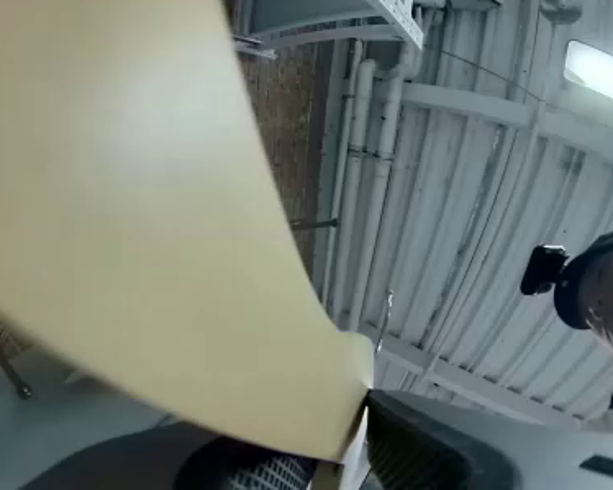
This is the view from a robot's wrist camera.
1. So how far is the spot at (346, 307) from the spot at (436, 97)? Report lengths in meters.
1.57 m
2. Camera-to-spot at (359, 94) range? Report lengths in meters.
1.19 m
3. please estimate depth for the spot at (436, 97)
Report lengths in meters.
1.14 m
4. Okay, the spot at (461, 374) versus the spot at (484, 290): which one's closer to the camera?
the spot at (484, 290)
5. Out of the spot at (302, 123) and the spot at (345, 281), which one is the farther away?
the spot at (345, 281)
6. distance from the spot at (461, 374) to the spot at (359, 94)? Report lengths in meters.
2.16 m
